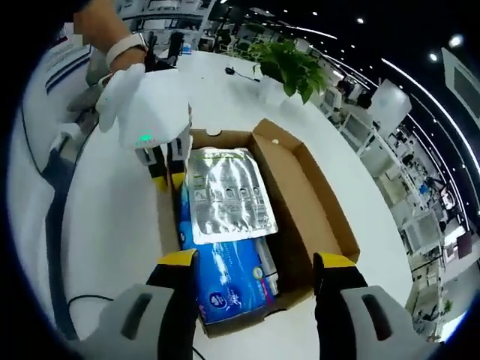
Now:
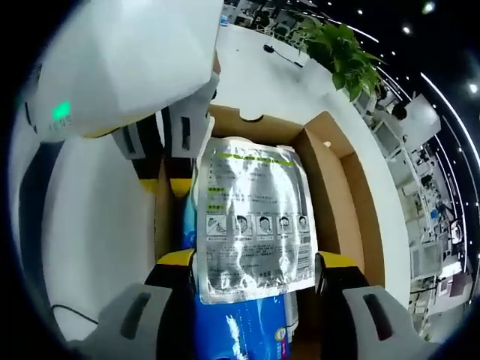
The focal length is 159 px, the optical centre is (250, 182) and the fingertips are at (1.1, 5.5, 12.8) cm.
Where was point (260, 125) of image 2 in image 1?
[221, 137]
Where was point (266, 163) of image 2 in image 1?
[227, 159]
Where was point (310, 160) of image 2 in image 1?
[259, 153]
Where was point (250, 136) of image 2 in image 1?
[216, 144]
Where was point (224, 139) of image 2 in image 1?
[200, 149]
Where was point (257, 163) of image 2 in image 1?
[222, 160]
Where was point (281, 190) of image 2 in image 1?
[239, 173]
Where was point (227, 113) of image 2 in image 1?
[198, 133]
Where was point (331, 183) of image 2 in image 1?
[277, 165]
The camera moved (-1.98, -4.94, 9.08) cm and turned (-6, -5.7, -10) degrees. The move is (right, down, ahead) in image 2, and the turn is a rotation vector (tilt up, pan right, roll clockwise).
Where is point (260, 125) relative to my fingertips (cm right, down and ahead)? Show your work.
Match in image 1: (221, 137)
Lens distortion: too large to triangulate
Estimated depth: about 17.8 cm
Right of the camera: about 1.2 cm
Down from the camera: about -6.7 cm
From the fingertips = (right, down, depth) - fingertips = (1.2, -6.7, 17.8) - (1.1, 5.5, 12.8) = (0.1, -12.2, 5.0) cm
Is that point where the fingertips would close? no
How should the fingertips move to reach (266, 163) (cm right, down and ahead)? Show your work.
Match in image 1: (227, 159)
Lens distortion: small
Corrected for the turn = (227, 159) rotated by (6, 5.7, 10) degrees = (248, 140)
Parallax in y = 140 - 163 = -23 px
Pixels from centre = 140 - 182 = -42 px
Depth = (focal length * move down - pixels from centre * move ahead) / parallax = (159 * (-4.94) - (-42) * 9.08) / (-23) = (-785.46 - (-381.36)) / (-23) = -404.1 / (-23) = 17.6 cm
Right of the camera = (x - centre x) * depth / focal length = (266 - 250) * 17.6 / 159 = 1.8 cm
Down from the camera = (y - centre y) * depth / focal length = (163 - 182) * 17.6 / 159 = -2.1 cm
From the fingertips = (right, down, depth) - fingertips = (1.8, -2.1, 17.6) - (1.1, 5.5, 12.8) = (0.7, -7.6, 4.8) cm
Is that point where the fingertips would close? no
